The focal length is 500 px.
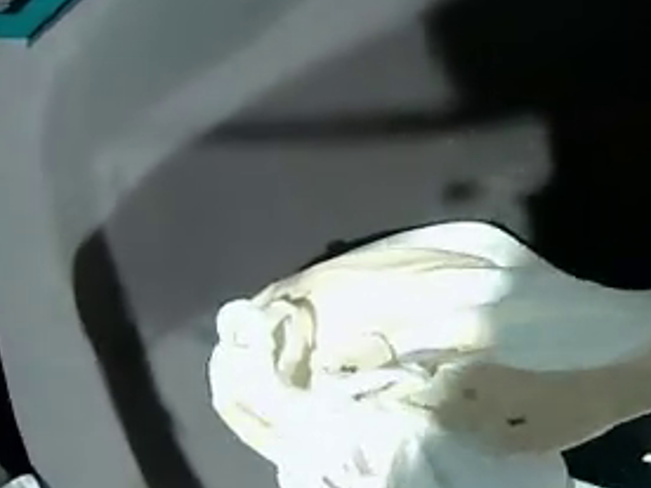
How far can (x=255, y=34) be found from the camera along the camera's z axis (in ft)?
0.830

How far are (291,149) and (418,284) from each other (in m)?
0.110

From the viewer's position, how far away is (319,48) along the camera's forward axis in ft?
0.750

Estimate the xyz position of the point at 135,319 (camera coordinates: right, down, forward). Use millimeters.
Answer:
(-147, 53, 362)

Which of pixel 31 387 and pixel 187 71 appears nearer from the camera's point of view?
pixel 187 71

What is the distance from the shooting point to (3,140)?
1.784 feet

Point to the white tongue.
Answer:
(421, 477)

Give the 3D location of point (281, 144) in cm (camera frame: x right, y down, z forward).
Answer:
(-2.3, -5.0, 25.0)

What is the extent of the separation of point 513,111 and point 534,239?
50 mm

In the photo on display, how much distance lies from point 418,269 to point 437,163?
0.169ft

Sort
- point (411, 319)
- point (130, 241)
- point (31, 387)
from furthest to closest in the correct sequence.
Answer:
1. point (31, 387)
2. point (130, 241)
3. point (411, 319)

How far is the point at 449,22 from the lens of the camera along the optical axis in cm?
18.8

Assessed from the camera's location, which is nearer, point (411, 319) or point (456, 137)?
point (411, 319)

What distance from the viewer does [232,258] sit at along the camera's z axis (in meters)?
0.282

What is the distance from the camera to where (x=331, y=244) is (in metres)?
0.238

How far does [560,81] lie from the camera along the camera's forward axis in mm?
165

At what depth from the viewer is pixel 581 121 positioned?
162 mm

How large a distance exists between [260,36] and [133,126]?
0.133m
